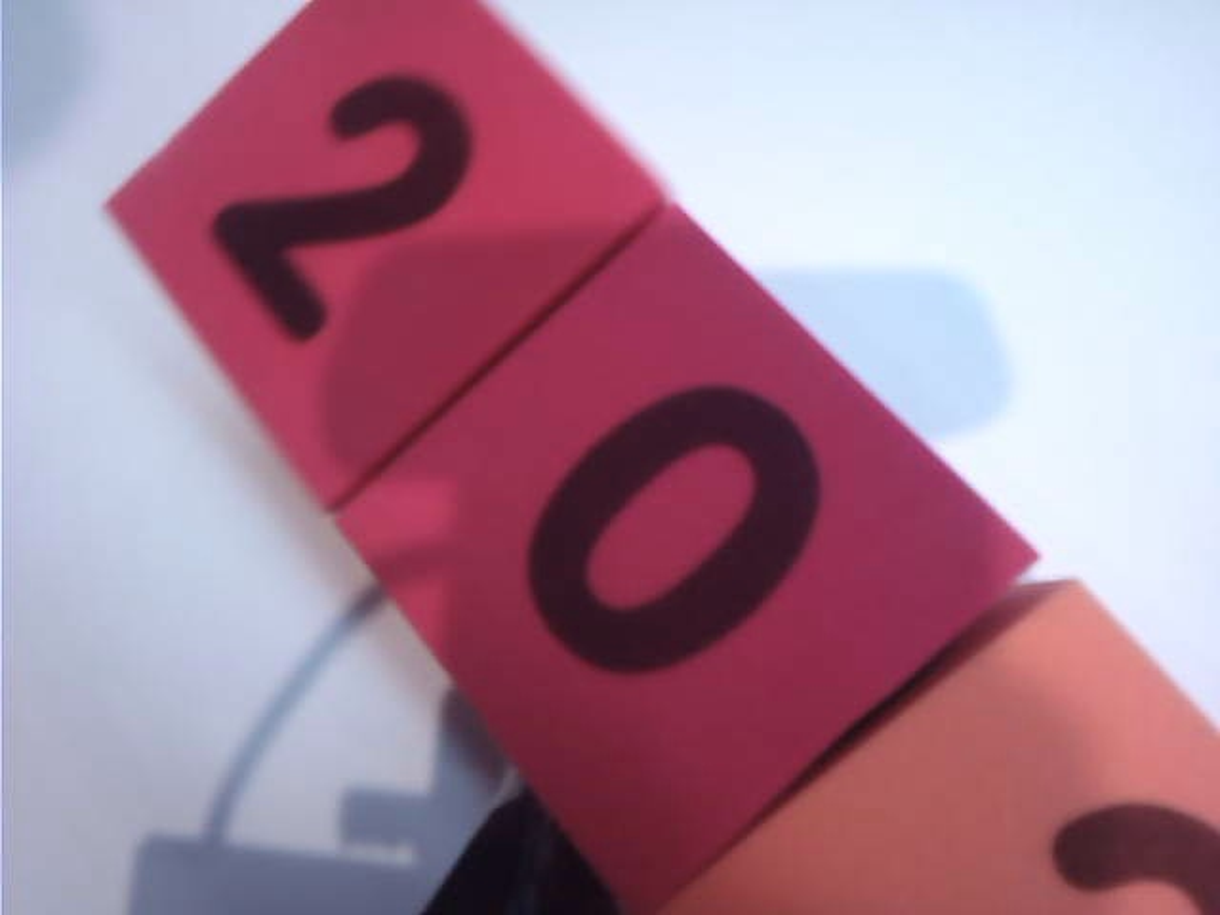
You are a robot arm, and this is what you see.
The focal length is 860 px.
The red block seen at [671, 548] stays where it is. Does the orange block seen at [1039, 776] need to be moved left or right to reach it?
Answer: left
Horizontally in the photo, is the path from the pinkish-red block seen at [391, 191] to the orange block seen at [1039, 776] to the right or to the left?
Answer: right
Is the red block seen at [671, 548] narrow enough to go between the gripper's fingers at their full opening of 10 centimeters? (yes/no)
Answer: yes
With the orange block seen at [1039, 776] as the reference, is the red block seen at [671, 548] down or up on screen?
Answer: up
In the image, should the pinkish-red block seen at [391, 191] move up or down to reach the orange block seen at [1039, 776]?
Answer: down
